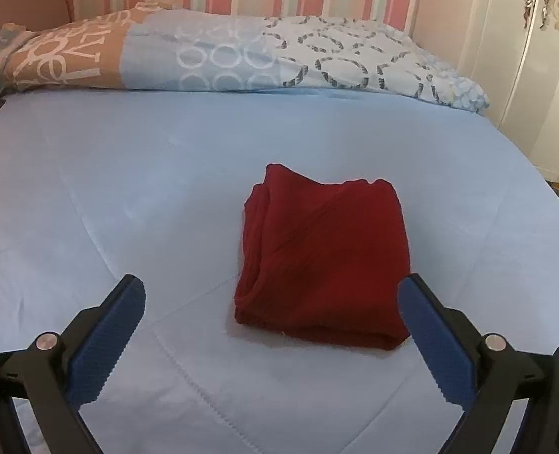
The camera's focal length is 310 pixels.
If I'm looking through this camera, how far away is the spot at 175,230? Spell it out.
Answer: four hundred forty-five millimetres
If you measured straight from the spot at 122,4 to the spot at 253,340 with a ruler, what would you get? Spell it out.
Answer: one thousand nine hundred seventy-two millimetres
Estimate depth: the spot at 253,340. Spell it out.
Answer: three hundred forty millimetres
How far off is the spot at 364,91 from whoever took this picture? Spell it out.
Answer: eight hundred fifty-seven millimetres
